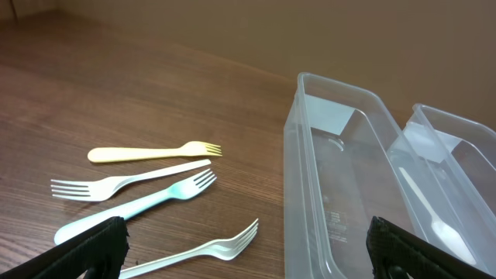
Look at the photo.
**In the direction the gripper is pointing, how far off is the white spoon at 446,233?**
10.7cm

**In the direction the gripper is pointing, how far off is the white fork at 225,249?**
10.2cm

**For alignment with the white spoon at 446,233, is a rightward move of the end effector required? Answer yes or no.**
yes

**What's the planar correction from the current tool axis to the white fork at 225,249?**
left 2.2cm, down 13.1cm

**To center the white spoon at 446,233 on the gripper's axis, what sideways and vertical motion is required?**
right 19.4cm, down 11.6cm

